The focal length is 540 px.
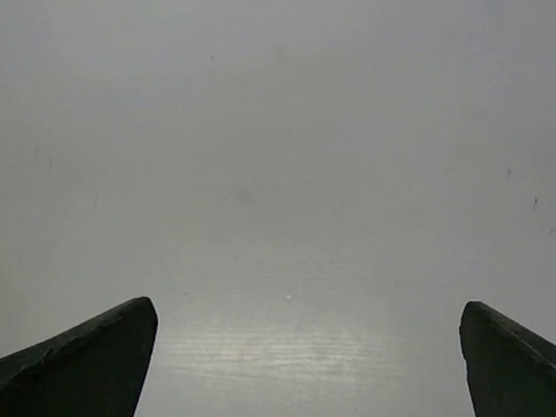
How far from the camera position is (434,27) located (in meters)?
0.540

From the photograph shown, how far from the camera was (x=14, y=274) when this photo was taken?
0.616 metres

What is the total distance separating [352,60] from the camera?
1.836 ft

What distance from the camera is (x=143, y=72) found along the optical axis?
0.646 meters

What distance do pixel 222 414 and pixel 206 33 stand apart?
417 mm

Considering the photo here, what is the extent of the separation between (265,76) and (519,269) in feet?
1.077

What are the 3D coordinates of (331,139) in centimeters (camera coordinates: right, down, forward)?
(5.5, -6.8, 54.0)

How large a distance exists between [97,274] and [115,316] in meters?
0.475

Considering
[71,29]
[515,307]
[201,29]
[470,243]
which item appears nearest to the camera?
[515,307]

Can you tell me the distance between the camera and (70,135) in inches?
25.70

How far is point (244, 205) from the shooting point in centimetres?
54.9

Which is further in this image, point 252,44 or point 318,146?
point 252,44

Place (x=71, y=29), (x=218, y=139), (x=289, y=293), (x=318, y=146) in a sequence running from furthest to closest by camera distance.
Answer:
1. (x=71, y=29)
2. (x=218, y=139)
3. (x=318, y=146)
4. (x=289, y=293)

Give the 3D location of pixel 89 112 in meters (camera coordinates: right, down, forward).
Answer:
(-0.219, -0.111, 0.654)

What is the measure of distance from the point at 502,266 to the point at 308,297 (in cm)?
17.7

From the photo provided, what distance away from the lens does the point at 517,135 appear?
479 mm

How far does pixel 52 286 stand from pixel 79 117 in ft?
0.659

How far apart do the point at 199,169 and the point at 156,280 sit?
12.4 centimetres

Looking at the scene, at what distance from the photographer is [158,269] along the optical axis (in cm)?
55.9

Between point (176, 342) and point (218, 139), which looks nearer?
point (176, 342)

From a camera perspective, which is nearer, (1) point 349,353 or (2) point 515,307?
(2) point 515,307

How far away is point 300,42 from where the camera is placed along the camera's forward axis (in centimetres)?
58.7

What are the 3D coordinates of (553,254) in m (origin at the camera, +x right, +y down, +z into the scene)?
(0.237, 0.039, 0.438)
